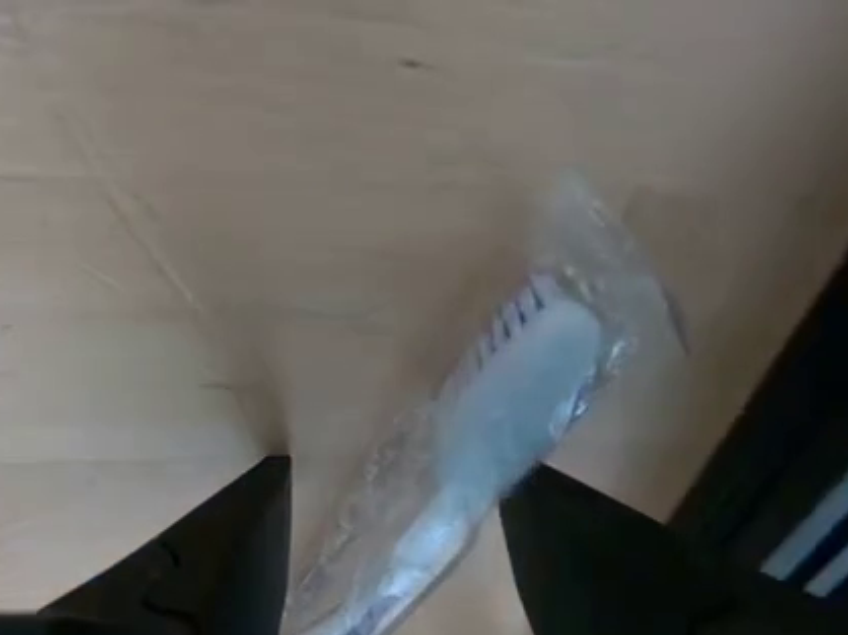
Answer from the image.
- Before approaching the toothbrush, how far must I move horizontally and vertically to be lined up in metres? Answer in JSON. Use signs: + is right and up.
- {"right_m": 0.016, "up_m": 0.018}
